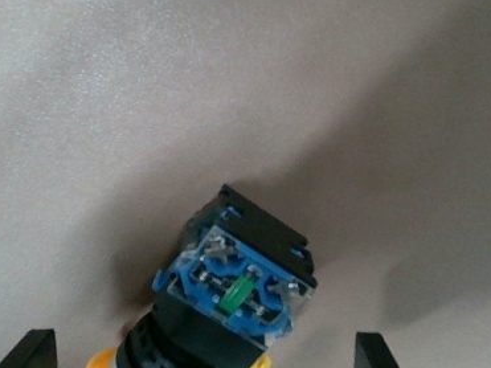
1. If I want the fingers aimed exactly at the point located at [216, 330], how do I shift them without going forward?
To face the point located at [216, 330] head-on, the hand should translate 0.003 m to the right and 0.017 m up.
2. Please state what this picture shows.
The picture shows a black and blue component with a clear cover and a green part, lying on a pale surface near the dark tips of a gripper.
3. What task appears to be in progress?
Possibly picking up a component.
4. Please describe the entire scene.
A mechanical or electrical component with black, blue, green and transparent parts rests on a plain, light-coloured surface, with touches of yellow-orange visible at the lower edge. Two dark gripper tips enter from the bottom of the view, one on either side of the component. Soft shadows extend across the surface.
